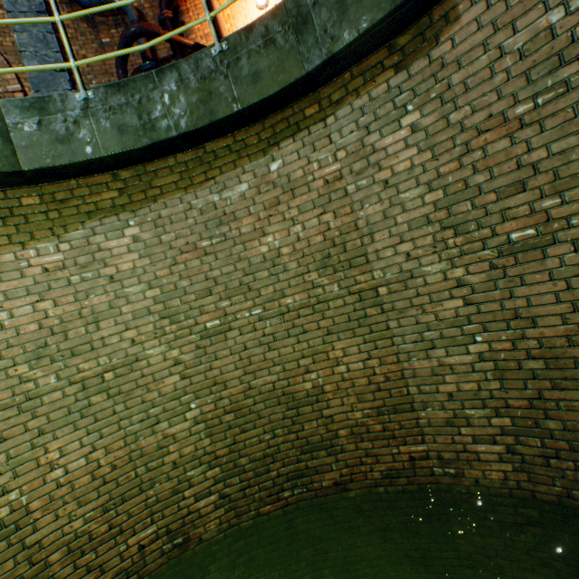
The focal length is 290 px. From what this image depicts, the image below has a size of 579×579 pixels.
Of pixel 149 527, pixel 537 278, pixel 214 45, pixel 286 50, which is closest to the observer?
pixel 537 278

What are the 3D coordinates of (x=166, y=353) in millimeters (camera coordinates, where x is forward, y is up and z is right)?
(3303, -728, -1399)

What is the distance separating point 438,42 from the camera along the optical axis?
239 centimetres

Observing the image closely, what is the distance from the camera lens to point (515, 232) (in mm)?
2355

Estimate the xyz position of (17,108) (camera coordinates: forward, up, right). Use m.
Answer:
(2.77, 1.73, -2.60)

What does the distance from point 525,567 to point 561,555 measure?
390mm

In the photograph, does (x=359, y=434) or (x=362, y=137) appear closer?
(x=362, y=137)

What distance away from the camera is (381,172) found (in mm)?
2820

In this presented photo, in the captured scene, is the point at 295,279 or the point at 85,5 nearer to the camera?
the point at 295,279

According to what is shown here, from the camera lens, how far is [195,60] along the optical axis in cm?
290

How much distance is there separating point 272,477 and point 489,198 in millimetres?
3666

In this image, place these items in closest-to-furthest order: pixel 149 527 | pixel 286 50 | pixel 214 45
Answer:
1. pixel 286 50
2. pixel 214 45
3. pixel 149 527

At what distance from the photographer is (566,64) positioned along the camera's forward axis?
1.96 metres

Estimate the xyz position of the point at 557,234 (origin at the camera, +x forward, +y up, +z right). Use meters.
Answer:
(2.20, 0.42, 2.04)

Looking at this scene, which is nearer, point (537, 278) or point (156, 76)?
point (537, 278)

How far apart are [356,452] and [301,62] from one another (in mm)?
4078

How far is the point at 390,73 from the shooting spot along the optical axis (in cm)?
264

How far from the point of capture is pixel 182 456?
3.29 m

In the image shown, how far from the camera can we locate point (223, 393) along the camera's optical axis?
3.38 metres

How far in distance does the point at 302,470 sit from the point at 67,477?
246cm

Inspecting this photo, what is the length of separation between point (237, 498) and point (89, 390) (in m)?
2.08

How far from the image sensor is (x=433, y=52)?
7.95 ft

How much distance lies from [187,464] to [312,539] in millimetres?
1765
